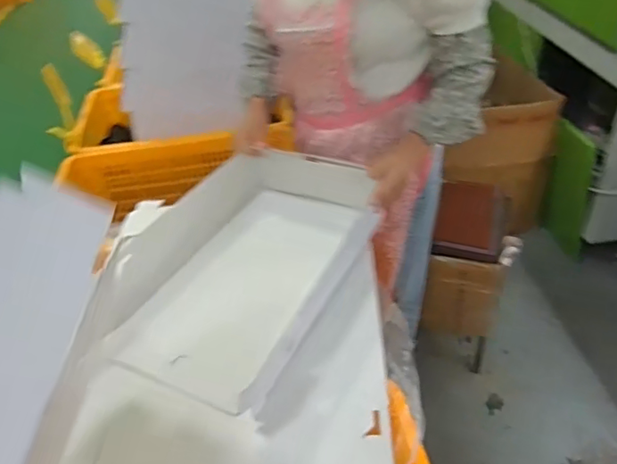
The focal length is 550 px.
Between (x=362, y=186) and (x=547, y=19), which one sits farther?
(x=547, y=19)

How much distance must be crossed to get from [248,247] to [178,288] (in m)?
0.157

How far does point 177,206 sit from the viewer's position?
1084mm

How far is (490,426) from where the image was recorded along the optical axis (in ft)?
4.978

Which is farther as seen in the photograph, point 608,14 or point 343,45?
point 608,14

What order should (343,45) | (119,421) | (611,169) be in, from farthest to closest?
(611,169), (343,45), (119,421)

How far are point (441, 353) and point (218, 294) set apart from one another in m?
0.974

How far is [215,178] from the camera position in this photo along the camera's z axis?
44.62 inches

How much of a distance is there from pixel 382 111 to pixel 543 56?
1495 millimetres

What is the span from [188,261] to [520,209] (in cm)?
142.6

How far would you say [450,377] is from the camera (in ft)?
5.498

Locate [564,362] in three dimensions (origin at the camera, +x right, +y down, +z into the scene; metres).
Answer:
(0.792, 0.403, 1.710)

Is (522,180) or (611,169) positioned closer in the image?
(611,169)

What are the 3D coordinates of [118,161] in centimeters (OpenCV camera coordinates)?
(-52.0, -19.1, 151.3)

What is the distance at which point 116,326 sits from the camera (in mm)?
935

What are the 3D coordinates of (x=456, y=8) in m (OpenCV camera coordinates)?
(0.278, -0.419, 1.039)

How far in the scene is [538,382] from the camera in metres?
1.724

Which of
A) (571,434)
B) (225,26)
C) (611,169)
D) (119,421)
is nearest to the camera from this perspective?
(119,421)

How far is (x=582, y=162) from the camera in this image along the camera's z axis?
1.870 m

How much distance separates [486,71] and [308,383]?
69.0cm

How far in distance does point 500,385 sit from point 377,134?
103.1cm

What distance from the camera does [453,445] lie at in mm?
1514

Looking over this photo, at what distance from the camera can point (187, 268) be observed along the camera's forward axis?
1072mm
